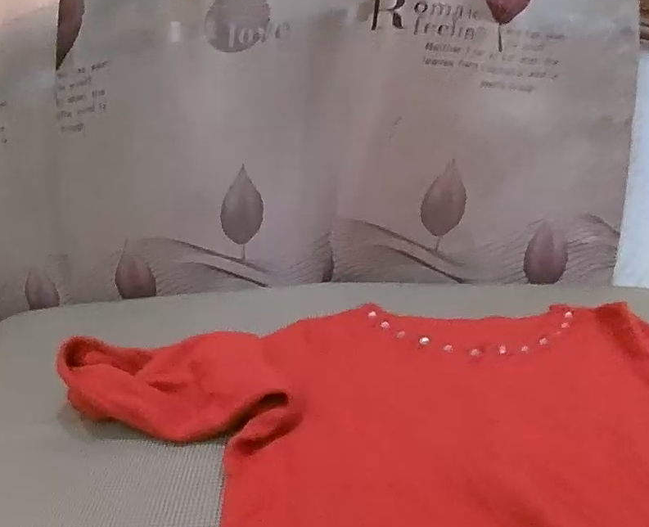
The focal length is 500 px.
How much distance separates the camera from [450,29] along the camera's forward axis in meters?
0.470

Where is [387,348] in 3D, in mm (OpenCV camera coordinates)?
(53, 72, 421)

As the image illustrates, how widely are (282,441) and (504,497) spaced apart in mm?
140

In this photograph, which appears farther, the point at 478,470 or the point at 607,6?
the point at 607,6

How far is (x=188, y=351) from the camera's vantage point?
398 millimetres

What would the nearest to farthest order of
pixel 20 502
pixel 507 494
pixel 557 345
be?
pixel 507 494, pixel 20 502, pixel 557 345

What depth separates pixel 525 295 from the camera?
54.0cm

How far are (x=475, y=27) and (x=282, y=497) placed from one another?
1.563 feet

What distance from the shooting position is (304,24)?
1.746ft

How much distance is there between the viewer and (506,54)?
500mm

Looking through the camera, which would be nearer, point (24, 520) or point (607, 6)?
point (24, 520)

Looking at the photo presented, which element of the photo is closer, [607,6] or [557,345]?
[557,345]

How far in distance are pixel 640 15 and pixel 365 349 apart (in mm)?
514

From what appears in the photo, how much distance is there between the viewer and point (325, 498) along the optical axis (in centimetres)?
25.1

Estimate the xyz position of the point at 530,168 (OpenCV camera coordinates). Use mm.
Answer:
(230, -119, 545)

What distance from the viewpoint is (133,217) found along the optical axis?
23.64 inches

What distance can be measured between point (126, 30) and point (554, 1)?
0.479 metres

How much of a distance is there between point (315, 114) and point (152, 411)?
14.39 inches

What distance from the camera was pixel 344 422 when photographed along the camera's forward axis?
12.54 inches

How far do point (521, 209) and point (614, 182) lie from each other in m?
0.125

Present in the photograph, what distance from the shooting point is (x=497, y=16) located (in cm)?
48.6

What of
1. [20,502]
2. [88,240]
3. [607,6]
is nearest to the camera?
[20,502]

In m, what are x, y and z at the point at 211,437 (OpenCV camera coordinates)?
(-0.080, 0.114, 0.326)
